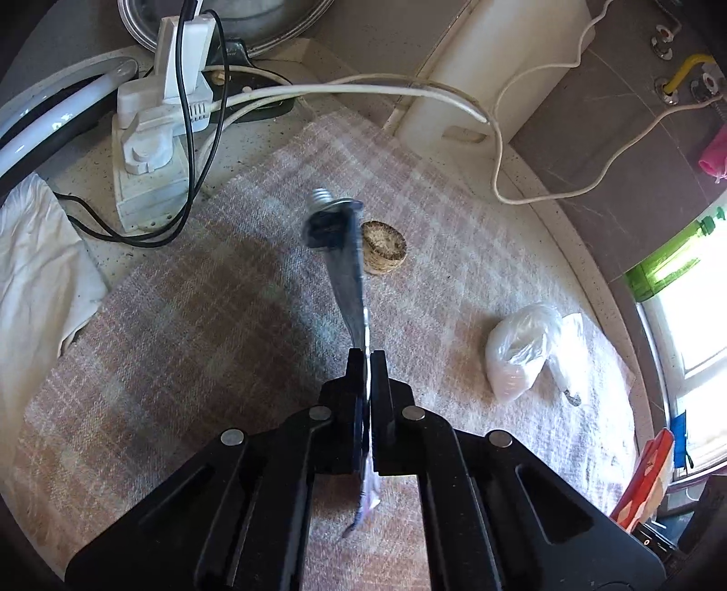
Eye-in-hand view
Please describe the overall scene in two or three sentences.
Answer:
A black two-fingered gripper holds a slender metallic object above a checked cloth spread over a countertop. A small round brown item and a knotted translucent white plastic bag rest on the cloth. Electrical plugs and cables occupy the upper left, while a bright window is visible at the right.
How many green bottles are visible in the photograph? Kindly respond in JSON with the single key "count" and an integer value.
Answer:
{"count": 1}
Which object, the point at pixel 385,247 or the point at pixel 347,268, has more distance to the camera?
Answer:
the point at pixel 385,247
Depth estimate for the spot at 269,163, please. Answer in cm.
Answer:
approx. 18.8 centimeters
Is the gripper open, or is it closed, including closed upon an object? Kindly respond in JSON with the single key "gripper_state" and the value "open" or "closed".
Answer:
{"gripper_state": "closed"}
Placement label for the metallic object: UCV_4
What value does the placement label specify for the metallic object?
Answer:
The placement label specifies UCV_4.
